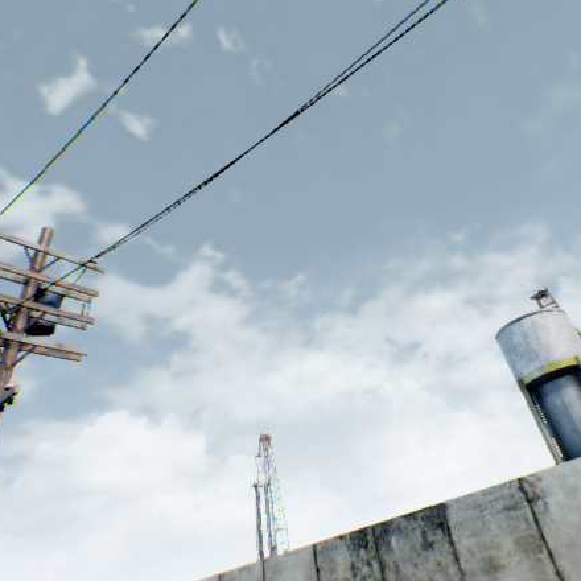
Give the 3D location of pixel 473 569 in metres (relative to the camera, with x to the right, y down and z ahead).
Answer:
(2.42, 3.57, 5.64)

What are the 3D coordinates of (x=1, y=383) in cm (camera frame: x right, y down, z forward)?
(-445, 139, 749)

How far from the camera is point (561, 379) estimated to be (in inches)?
810

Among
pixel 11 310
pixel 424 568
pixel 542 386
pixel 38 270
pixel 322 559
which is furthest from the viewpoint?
pixel 542 386

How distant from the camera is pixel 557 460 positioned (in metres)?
19.9

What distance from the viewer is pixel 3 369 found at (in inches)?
300

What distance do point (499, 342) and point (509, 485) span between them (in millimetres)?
20512

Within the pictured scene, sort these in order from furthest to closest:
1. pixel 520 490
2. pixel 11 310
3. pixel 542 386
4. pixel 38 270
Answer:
pixel 542 386
pixel 38 270
pixel 11 310
pixel 520 490

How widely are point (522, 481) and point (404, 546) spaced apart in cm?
201

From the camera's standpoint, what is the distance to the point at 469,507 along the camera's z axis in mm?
5876

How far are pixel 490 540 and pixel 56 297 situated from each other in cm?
853

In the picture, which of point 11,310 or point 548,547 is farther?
point 11,310

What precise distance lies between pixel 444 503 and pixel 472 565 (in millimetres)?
746

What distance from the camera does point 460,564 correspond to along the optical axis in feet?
19.0

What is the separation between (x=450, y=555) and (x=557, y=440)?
18.8 m

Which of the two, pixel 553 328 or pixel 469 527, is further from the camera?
pixel 553 328

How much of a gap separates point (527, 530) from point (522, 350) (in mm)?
19261

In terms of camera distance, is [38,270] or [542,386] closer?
[38,270]

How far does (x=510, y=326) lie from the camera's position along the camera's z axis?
2275 cm

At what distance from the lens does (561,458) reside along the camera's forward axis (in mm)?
19865

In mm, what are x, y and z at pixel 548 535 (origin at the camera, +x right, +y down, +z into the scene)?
(3167, 2943, 5126)

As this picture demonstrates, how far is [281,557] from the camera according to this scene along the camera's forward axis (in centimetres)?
790

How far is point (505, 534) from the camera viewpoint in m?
5.48
